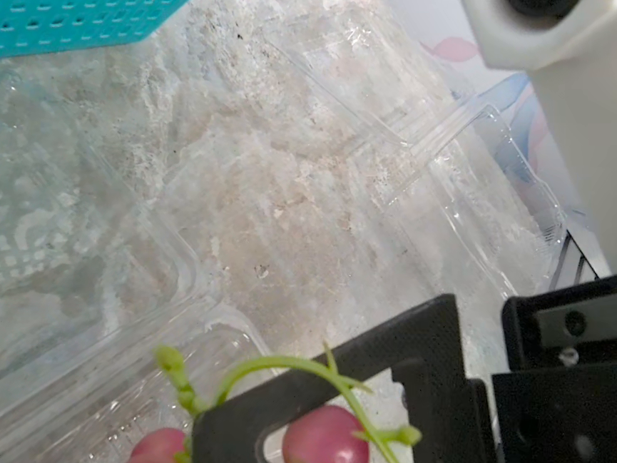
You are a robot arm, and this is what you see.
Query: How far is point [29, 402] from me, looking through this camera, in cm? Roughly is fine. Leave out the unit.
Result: 16
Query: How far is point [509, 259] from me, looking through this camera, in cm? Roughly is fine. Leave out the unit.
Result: 45
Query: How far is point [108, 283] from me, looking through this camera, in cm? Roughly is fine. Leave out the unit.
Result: 20
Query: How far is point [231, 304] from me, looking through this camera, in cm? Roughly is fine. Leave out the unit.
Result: 24
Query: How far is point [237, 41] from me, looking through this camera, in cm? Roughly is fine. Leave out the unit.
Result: 33
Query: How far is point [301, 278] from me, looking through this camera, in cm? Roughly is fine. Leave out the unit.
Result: 28
